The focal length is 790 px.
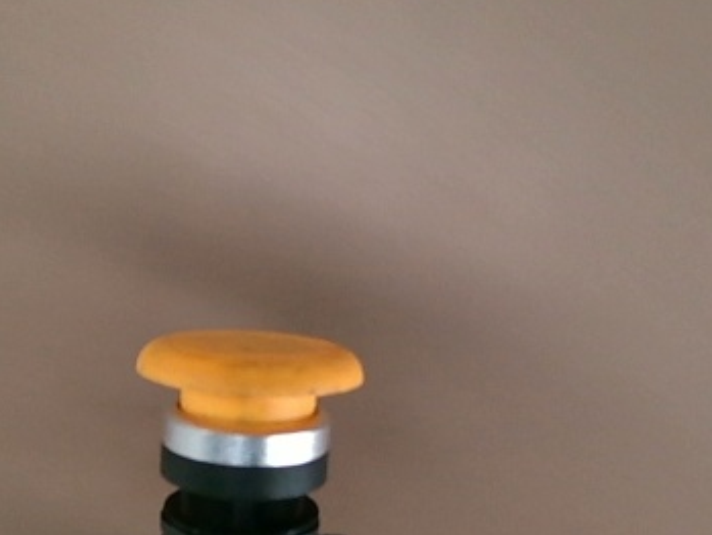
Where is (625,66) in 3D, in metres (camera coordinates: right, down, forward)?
(0.115, -0.085, 0.356)

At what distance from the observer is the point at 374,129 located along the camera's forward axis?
354 millimetres

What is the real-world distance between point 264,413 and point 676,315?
11.25 inches

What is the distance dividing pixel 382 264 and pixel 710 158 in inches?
5.95

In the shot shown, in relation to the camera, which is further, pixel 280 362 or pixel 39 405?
pixel 39 405

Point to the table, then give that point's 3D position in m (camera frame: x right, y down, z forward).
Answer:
(617,109), at (0.113, -0.068, 0.358)

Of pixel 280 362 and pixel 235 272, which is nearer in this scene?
pixel 280 362

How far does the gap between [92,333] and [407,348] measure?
147 mm

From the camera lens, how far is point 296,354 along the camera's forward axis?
0.146 meters

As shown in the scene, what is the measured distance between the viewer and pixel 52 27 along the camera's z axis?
34.0 cm

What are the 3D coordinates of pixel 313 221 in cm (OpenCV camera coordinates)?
(-2.0, -2.0, 35.8)

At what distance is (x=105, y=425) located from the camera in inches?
14.43

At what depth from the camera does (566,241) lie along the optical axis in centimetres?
36.6

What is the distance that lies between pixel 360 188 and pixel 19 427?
198mm

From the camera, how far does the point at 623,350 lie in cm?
37.4

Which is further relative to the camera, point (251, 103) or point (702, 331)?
point (702, 331)

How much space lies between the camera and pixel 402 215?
36.0 centimetres

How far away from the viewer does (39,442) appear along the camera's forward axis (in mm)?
366
